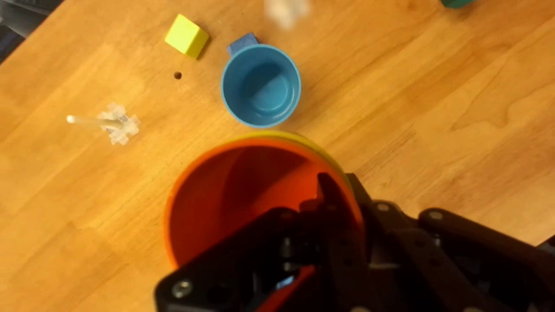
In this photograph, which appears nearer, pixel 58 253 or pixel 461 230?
pixel 461 230

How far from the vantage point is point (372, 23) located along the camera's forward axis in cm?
36.8

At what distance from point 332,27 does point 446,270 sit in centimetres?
34.0

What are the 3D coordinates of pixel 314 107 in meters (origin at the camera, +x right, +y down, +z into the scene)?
(0.043, -0.061, 0.388)

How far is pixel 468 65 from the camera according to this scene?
14.58 inches

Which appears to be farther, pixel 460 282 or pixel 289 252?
pixel 289 252

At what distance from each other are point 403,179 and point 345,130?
0.10m

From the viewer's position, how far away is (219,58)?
384 millimetres

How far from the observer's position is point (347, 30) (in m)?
0.37

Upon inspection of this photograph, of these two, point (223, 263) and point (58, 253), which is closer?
point (223, 263)

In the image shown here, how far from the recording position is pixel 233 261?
9.5 cm

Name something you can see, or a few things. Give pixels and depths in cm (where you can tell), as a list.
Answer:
- orange cup [246,186]
- blue cup [261,86]: 38.5 cm
- yellow block [184,36]: 35.3 cm
- blue block [242,42]

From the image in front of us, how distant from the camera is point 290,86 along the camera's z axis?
0.37 metres

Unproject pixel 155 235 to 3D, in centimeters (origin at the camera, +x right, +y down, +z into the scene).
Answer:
(-16.6, 10.6, 42.9)

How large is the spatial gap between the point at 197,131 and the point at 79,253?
24.2 cm

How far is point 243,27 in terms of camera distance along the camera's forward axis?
0.38m

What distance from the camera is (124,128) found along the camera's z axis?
1.328ft

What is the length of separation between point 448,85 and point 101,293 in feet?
1.75
